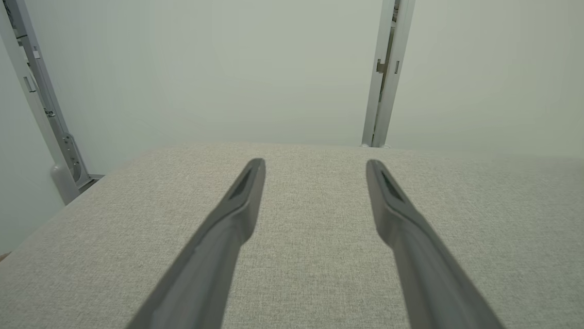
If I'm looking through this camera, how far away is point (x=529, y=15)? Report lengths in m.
From the viewpoint of this photo, point (x=529, y=15) is 0.584m away.
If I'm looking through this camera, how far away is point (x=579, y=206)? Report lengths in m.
From the viewpoint of this photo, point (x=579, y=206) is 0.321m away.
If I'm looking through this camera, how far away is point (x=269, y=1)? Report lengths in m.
From the viewpoint of this photo, point (x=269, y=1) is 0.626m away.
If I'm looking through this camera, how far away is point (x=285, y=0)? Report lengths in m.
From the viewpoint of this photo, point (x=285, y=0) is 0.622m away.
